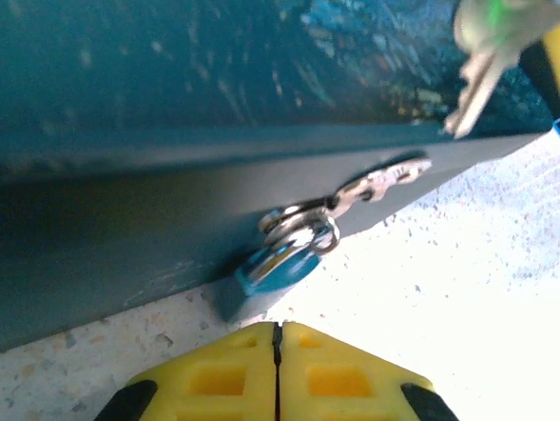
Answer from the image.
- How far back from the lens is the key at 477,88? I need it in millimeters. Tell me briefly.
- Its depth is about 62 mm.
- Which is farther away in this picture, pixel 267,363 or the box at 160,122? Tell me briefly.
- I think pixel 267,363.
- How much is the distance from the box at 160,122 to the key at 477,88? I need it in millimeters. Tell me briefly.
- 53 mm or so.
